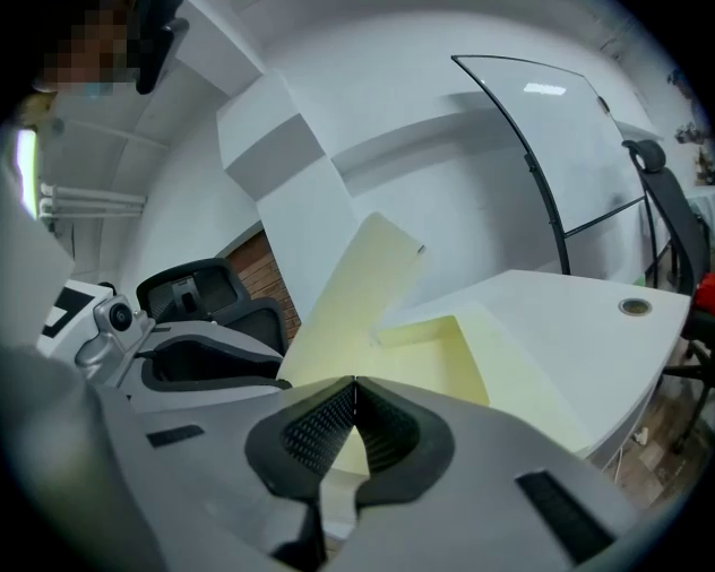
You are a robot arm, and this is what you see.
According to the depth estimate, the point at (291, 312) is 92 cm from the camera.
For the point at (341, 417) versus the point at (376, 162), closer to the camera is the point at (341, 417).
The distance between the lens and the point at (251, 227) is 80 cm.
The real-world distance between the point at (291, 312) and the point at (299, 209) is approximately 55 cm.
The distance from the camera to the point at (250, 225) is 78 cm.
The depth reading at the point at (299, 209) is 66 cm.
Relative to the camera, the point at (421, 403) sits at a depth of 7 cm.
